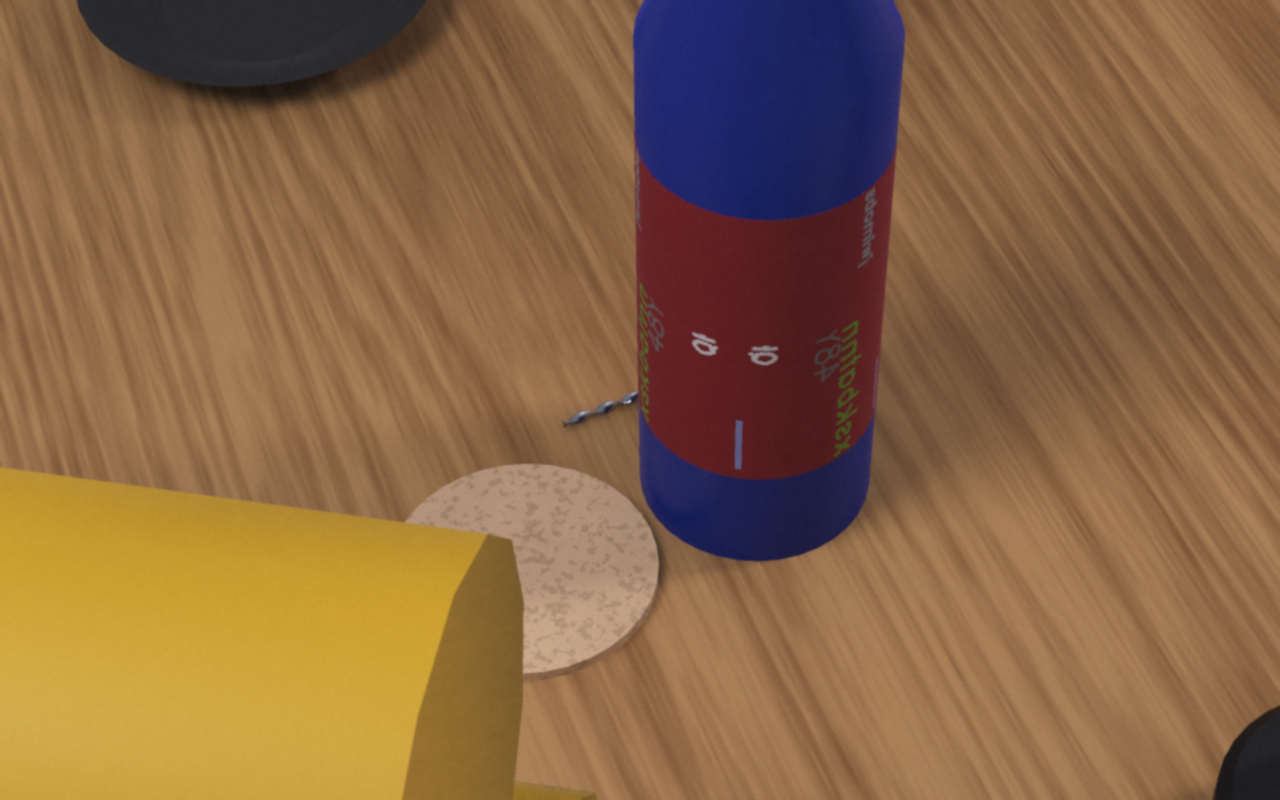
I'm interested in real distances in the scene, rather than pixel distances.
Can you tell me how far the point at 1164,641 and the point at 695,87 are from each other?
0.245m

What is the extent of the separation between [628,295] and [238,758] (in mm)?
550

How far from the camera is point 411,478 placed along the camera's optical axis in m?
0.886

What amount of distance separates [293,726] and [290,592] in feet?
0.081

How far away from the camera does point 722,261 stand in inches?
30.13

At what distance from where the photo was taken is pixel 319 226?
3.178 feet

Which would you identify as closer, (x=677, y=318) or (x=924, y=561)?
(x=677, y=318)

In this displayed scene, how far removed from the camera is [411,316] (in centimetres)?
93.7

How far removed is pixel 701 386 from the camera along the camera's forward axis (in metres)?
0.807

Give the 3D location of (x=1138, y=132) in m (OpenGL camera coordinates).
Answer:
(0.186, 0.100, -0.999)

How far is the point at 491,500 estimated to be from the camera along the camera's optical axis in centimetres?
87.4

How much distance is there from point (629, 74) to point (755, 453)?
0.818 feet

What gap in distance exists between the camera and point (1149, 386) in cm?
91.1

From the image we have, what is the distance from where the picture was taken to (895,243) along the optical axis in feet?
3.149

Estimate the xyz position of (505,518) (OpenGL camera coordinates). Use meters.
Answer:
(-0.044, -0.038, -0.868)

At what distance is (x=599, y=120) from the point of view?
100.6 centimetres

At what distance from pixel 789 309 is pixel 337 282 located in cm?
22.9

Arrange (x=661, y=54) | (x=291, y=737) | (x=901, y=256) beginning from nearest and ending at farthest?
(x=291, y=737) → (x=661, y=54) → (x=901, y=256)

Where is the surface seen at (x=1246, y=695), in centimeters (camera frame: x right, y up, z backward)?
(18.6, -9.1, -82.3)

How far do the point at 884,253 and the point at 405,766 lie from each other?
0.419m

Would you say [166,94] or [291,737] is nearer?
[291,737]

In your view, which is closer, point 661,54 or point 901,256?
point 661,54

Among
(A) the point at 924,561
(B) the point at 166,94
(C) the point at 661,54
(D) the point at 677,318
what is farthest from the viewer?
(B) the point at 166,94
